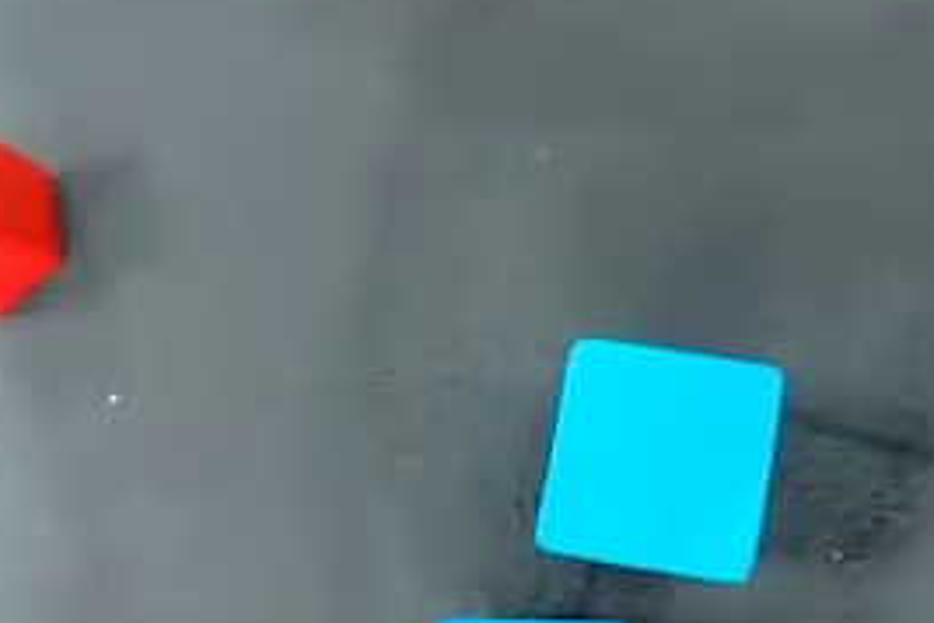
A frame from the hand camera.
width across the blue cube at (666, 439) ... 3cm
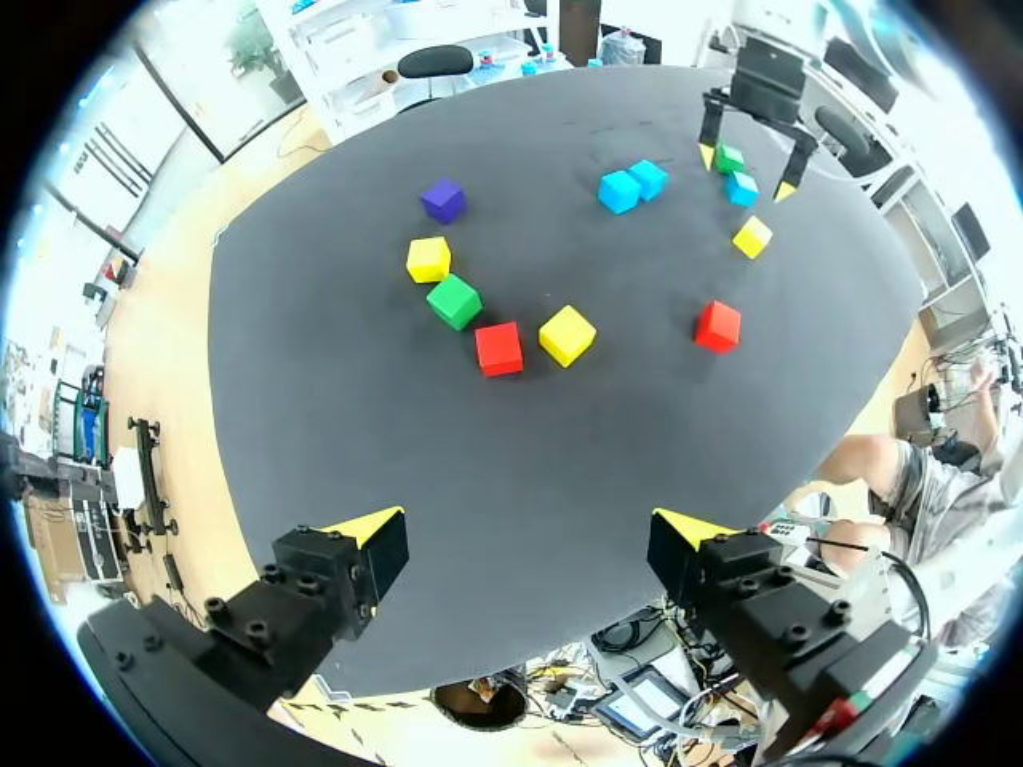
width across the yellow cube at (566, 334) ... 4cm
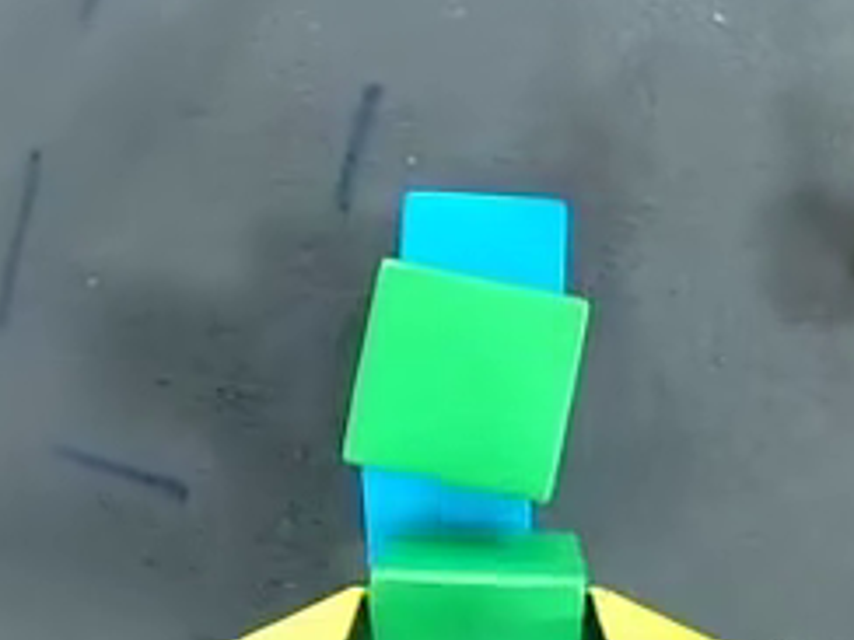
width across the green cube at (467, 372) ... 3cm
